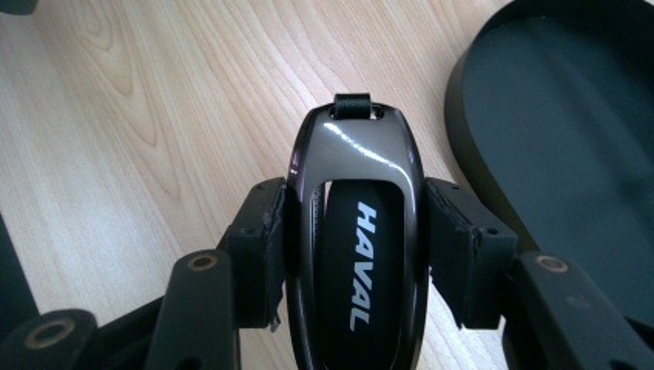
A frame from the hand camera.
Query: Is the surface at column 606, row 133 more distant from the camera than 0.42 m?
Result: no
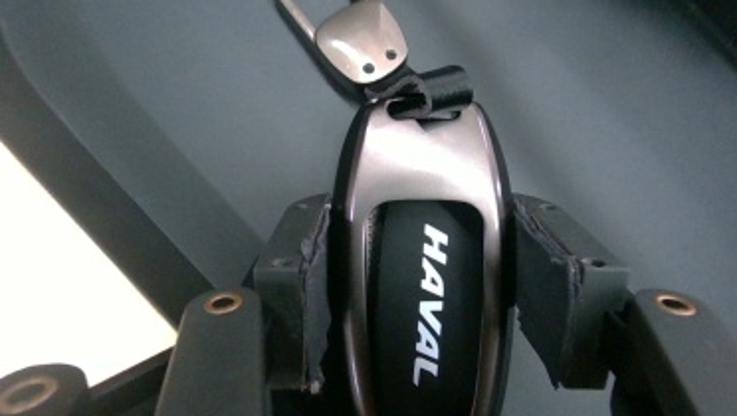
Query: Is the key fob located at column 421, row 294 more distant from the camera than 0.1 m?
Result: no
